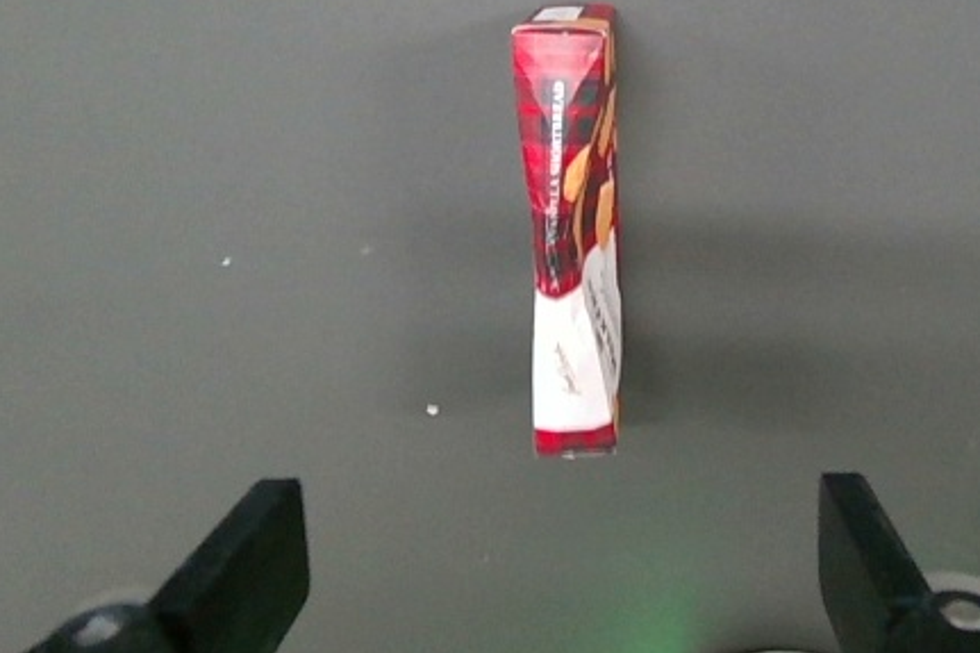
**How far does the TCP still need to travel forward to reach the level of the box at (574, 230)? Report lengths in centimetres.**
25.7 centimetres in the pointing direction.

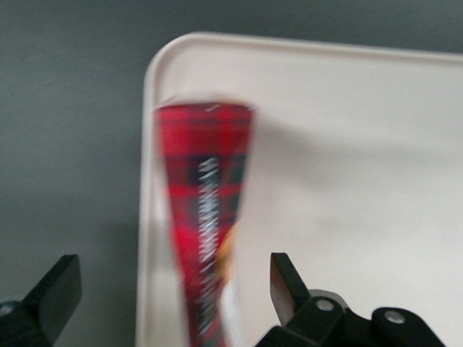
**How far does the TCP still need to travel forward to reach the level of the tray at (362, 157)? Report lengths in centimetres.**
8.7 centimetres in the pointing direction.

